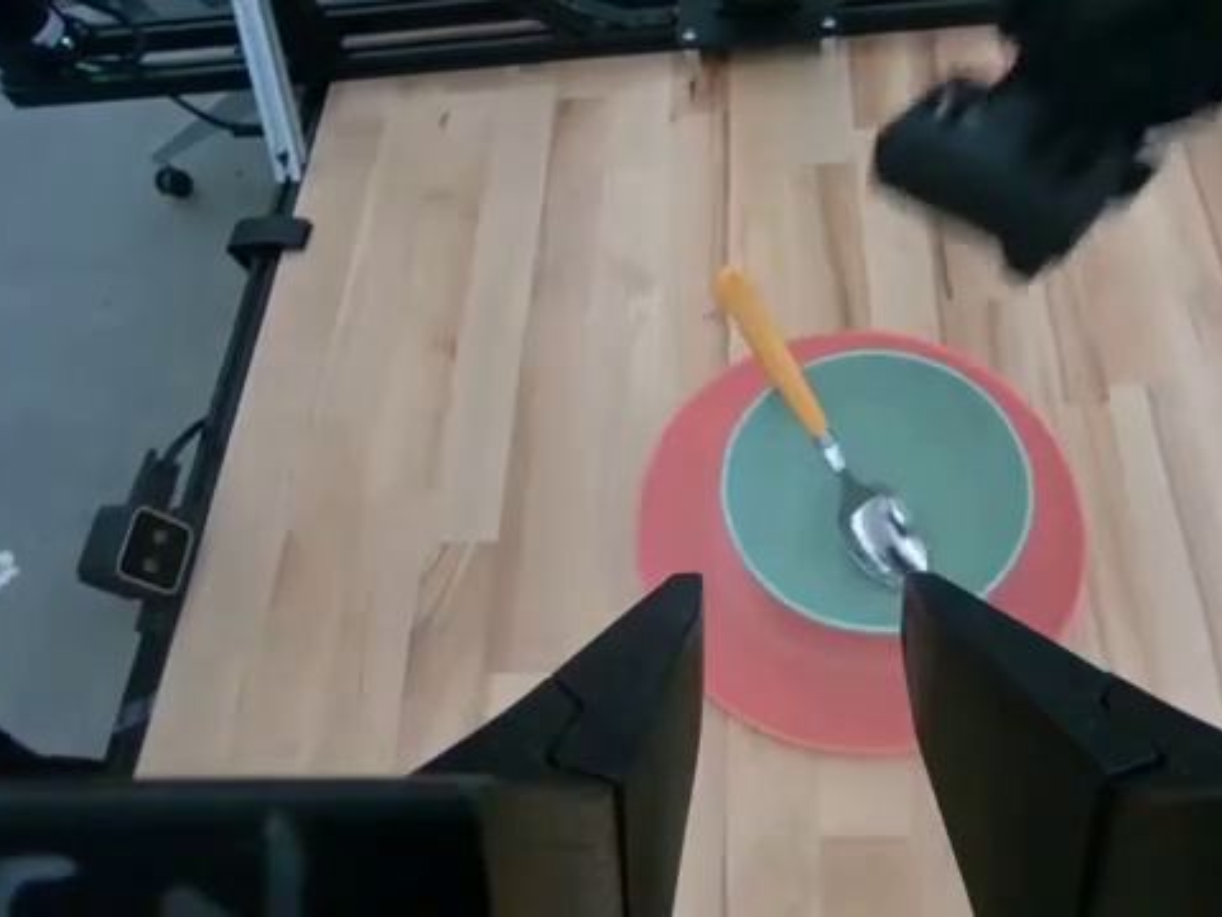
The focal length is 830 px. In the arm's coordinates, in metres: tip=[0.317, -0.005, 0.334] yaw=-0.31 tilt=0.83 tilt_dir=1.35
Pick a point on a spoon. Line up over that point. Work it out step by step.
Spoon: at (882, 531)
Going straight down, the gripper lands at: (825, 804)
Error right in the picture ≈ 0.036 m
Error up in the picture ≈ 0.133 m
Picture right, in the arm's axes = (cos(yaw), sin(yaw)) = (cos(-0.31), sin(-0.31)) = (0.952, -0.305)
Picture up, in the arm's axes = (-sin(yaw), cos(yaw)) = (0.305, 0.952)
Move = error right × picture right + error up × picture up = 0.036 × (0.952, -0.305) + 0.133 × (0.305, 0.952) = (0.075, 0.116) m
Target = tip + move = (0.317, -0.005) + (0.075, 0.116) = (0.392, 0.111) m
Distance to move = √(0.075² + 0.116²) = 0.138 m
Lined up to begin with (within 0.02 m)? 0.138 ≥ 0.02, so no
